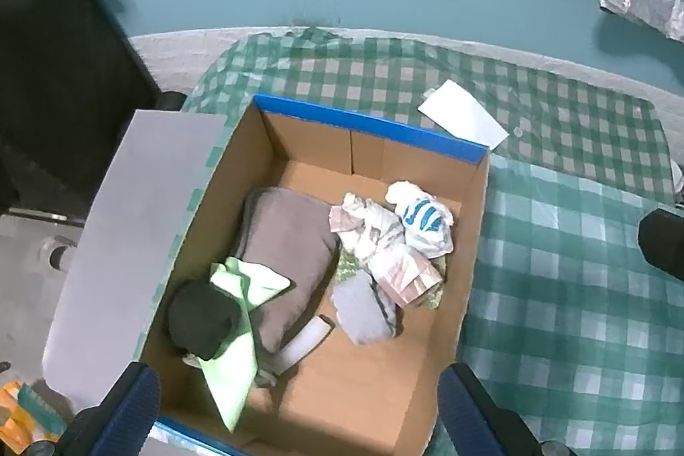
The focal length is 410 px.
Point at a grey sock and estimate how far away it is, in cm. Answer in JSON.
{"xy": [363, 308], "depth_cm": 36.5}
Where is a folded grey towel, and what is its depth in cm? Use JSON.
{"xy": [290, 249], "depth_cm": 39.4}
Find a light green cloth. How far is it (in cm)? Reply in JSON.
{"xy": [243, 333], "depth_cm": 34.2}
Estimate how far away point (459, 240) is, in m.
0.376
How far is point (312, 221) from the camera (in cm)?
41.4
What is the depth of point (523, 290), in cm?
38.7
